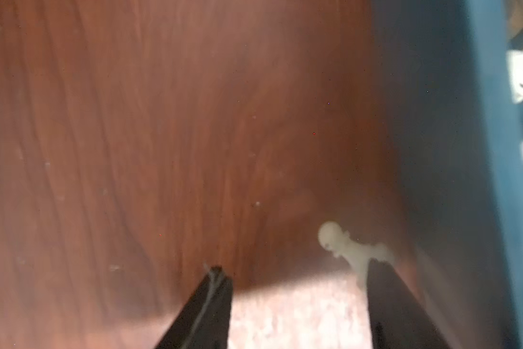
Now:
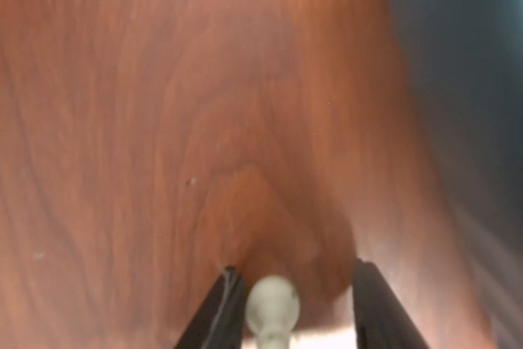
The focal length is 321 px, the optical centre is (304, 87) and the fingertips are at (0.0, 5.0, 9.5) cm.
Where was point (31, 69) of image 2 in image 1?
[118, 97]
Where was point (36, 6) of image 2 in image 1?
[126, 39]
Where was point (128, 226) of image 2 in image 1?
[197, 242]
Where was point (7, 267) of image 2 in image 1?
[84, 278]
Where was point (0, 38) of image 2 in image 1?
[91, 67]
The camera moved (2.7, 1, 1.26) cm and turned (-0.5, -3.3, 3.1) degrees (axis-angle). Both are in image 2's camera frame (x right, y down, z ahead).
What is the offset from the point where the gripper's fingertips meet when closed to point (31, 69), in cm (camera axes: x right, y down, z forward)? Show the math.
Same point in image 1: (118, 97)
Lens distortion: small
With the camera's turn undone = (118, 97) rotated by (0.5, 3.3, -3.1) degrees = (143, 103)
Parallax in x = 143 - 31 = 112 px
Pixels from centre = 143 - 304 = -161 px
Depth = (focal length * move right - pixels from centre * move ahead) / parallax = (321 * 2.7 - (-161) * 1.26) / 112 = (866.7 - (-202.86)) / 112 = 1069.56 / 112 = 9.5 cm
Right of the camera = (x - centre x) * depth / focal length = (31 - 304) * 9.5 / 321 = -8.1 cm
Down from the camera = (y - centre y) * depth / focal length = (69 - 87) * 9.5 / 321 = -0.5 cm
Offset = (right, down, depth) - fingertips = (-8.1, -0.5, 9.5) - (0.0, 5.0, 9.5) = (-8.1, -5.5, 0.0) cm
Between the fingers? no
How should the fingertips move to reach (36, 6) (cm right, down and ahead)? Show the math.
Same point in image 1: (126, 39)
Lens distortion: small
With the camera's turn undone = (126, 39) rotated by (0.5, 3.3, -3.1) degrees = (147, 47)
Parallax in x = 147 - 36 = 111 px
Pixels from centre = 147 - 304 = -157 px
Depth = (focal length * move right - pixels from centre * move ahead) / parallax = (321 * 2.7 - (-157) * 1.26) / 111 = (866.7 - (-197.82)) / 111 = 1064.52 / 111 = 9.6 cm
Right of the camera = (x - centre x) * depth / focal length = (36 - 304) * 9.6 / 321 = -8.0 cm
Down from the camera = (y - centre y) * depth / focal length = (6 - 87) * 9.6 / 321 = -2.4 cm
Offset = (right, down, depth) - fingertips = (-8.0, -2.4, 9.6) - (0.0, 5.0, 9.5) = (-8.0, -7.4, 0.1) cm
Between the fingers? no
